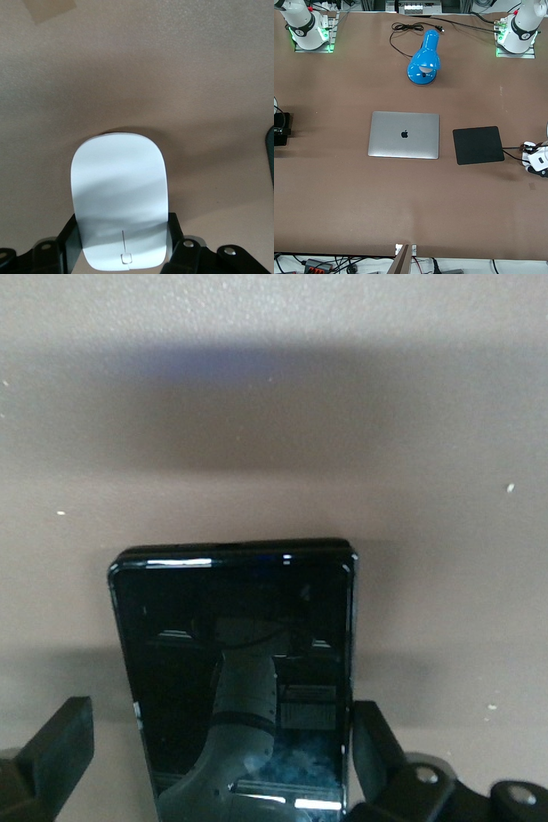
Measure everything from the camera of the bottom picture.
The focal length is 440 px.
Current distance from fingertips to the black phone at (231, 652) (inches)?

About 1.7in straight-line.

